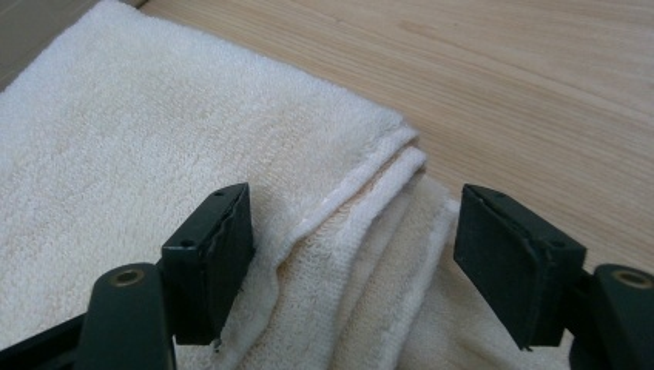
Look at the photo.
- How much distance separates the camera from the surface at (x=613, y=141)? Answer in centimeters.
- 13.3 cm
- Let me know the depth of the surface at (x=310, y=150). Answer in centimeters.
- 9.2 cm
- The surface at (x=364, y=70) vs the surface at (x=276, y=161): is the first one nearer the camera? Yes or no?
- no
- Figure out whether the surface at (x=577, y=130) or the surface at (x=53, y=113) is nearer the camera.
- the surface at (x=53, y=113)
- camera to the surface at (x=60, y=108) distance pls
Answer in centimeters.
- 11.0 cm
